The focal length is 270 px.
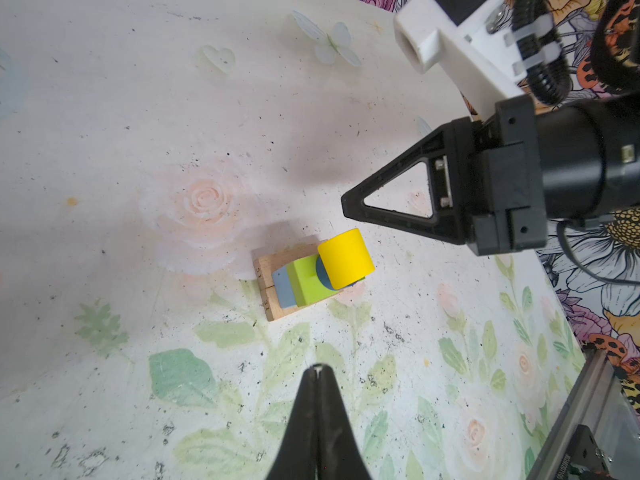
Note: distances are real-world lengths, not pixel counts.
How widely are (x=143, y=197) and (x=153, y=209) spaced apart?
0.01 metres

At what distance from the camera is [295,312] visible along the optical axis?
0.745ft

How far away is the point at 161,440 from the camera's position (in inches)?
6.86

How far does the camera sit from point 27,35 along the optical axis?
0.650 feet

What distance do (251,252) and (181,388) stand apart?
0.10 m

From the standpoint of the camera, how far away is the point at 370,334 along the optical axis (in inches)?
10.90

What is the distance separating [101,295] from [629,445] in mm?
809

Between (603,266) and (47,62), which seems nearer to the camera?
(47,62)

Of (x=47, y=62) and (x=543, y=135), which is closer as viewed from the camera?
(x=543, y=135)

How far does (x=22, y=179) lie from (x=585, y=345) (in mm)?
886

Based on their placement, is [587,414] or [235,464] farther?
[587,414]

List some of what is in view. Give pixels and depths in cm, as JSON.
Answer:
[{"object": "blue cylinder", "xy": [321, 272], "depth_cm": 19.2}, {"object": "yellow half-round", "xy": [346, 257], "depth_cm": 17.4}]

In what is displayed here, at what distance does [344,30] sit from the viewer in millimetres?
417

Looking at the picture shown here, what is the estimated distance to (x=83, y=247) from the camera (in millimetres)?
181

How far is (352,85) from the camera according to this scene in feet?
1.26

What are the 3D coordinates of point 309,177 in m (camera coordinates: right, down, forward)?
(-0.011, -0.065, 0.295)

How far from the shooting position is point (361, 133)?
36.2 centimetres

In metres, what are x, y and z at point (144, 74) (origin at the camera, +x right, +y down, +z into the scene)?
(-0.156, -0.138, 0.235)
